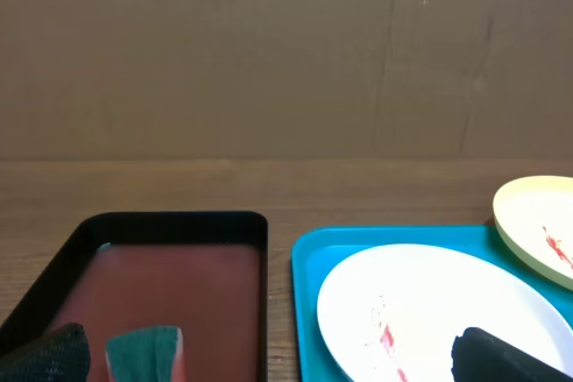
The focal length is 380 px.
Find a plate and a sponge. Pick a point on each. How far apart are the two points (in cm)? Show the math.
Plate: pixel (407, 292), depth ~ 33.0 cm
Sponge: pixel (146, 351), depth ~ 25.2 cm
Gap in the image plane ~ 20.3 cm
Depth gap = 33.0 - 25.2 = 7.8 cm
Straight-line distance = sqrt(gap in the image plane**2 + depth gap**2) = sqrt(20.3**2 + 7.8**2) = 21.7 cm
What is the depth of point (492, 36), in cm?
52.6
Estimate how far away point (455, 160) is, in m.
0.59
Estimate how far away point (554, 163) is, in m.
0.58
